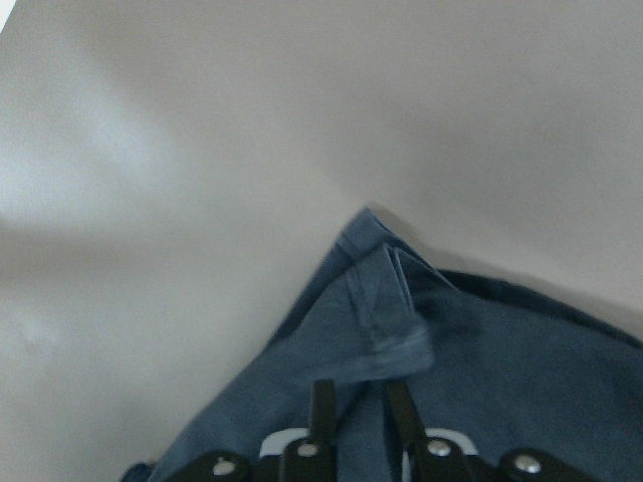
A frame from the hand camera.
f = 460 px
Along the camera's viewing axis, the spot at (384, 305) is 0.218 meters out.
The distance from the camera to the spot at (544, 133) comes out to 0.219 meters.
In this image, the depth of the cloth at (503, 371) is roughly 0.200 meters.
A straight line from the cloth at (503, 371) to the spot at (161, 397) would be 0.203 meters long.
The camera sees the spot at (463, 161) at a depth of 0.228 meters.
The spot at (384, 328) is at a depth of 0.214 meters.
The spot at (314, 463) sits 0.098 meters from the camera.
